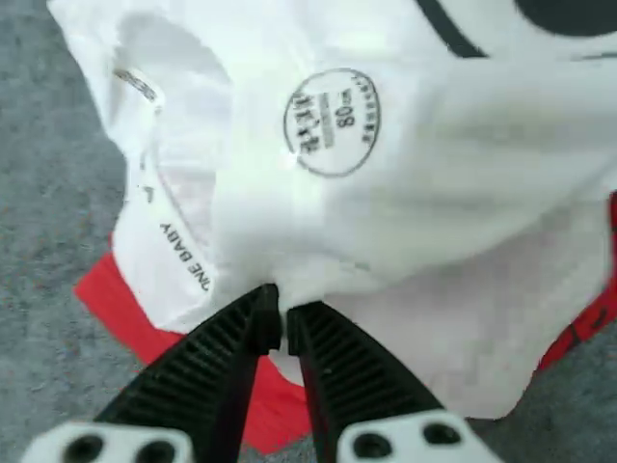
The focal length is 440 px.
viewer distance to the red fabric shirt seen at [117, 304]	7 in
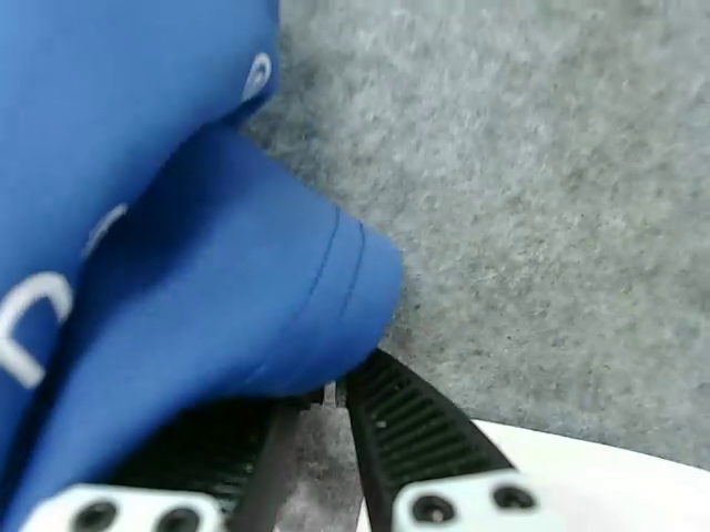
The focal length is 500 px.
viewer distance to the blue shirt seen at [166, 221]	3 in
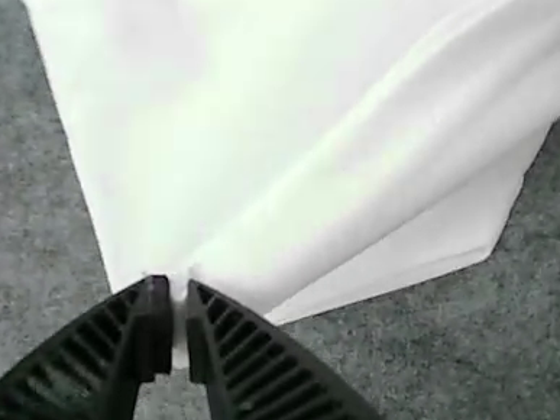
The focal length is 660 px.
viewer distance to the white shirt seen at [307, 65]	6 in
